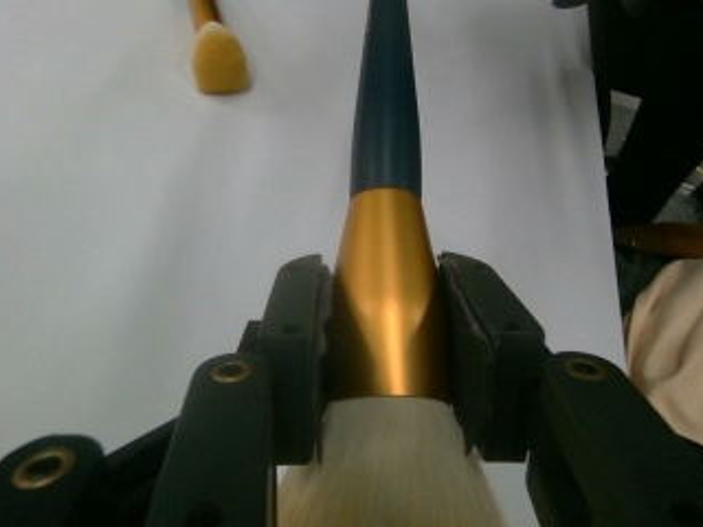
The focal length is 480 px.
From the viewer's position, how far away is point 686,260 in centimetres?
34.9

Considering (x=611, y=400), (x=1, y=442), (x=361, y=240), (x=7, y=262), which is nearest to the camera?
(x=611, y=400)

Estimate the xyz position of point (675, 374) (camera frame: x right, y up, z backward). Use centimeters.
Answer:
(17.7, -6.0, -26.4)

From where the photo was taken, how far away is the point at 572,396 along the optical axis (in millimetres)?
63

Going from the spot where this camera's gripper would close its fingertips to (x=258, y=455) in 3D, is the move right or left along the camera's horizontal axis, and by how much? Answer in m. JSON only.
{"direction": "left", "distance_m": 0.016}

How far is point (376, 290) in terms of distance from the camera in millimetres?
82

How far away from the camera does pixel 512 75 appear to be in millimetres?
321

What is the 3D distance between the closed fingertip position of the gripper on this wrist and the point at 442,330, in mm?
31

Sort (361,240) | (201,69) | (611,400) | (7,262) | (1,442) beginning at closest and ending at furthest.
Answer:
(611,400)
(361,240)
(1,442)
(7,262)
(201,69)

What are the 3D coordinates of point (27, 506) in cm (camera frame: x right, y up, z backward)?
(-3.5, -2.6, -5.0)

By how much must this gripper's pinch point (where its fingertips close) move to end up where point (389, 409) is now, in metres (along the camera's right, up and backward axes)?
(0.000, -0.016, 0.038)

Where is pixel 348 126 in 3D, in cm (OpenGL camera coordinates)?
(-0.2, 7.6, -26.2)

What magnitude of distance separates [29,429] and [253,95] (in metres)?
0.19

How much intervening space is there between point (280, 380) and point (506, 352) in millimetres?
33

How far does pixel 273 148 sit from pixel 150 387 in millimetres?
131

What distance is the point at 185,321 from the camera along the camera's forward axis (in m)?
0.18

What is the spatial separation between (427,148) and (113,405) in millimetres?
198

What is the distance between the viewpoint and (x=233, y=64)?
9.68 inches

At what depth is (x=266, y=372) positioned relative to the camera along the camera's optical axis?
6.6cm

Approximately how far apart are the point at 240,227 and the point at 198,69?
0.308ft

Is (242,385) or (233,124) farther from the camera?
(233,124)

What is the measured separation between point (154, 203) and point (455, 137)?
0.550 ft

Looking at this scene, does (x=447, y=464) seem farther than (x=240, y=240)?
No

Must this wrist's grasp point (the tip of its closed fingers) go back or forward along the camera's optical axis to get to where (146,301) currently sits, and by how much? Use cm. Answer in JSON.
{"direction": "forward", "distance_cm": 7.0}

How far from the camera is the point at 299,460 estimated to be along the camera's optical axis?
2.76 inches

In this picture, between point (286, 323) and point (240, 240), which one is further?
point (240, 240)

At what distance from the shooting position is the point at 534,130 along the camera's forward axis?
0.965ft
